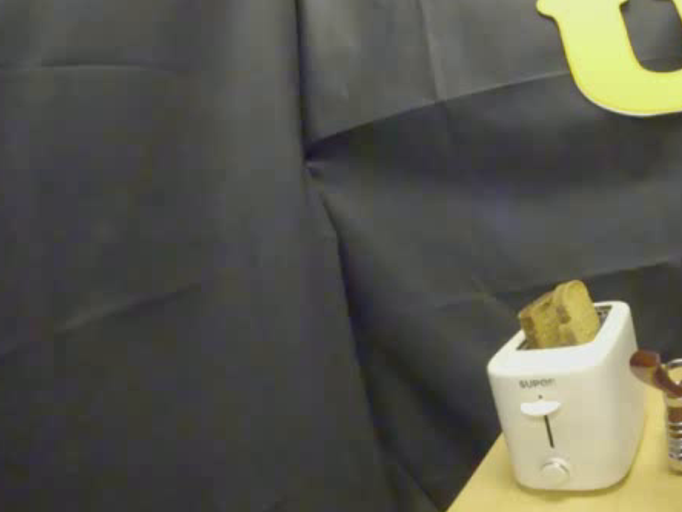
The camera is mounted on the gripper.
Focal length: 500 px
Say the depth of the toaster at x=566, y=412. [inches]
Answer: ~15.9 in
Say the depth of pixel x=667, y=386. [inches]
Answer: ~14.4 in
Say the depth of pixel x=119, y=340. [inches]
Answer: ~24.7 in
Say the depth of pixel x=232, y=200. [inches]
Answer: ~31.7 in
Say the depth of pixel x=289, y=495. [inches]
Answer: ~27.8 in
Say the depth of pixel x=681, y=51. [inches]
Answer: ~25.3 in
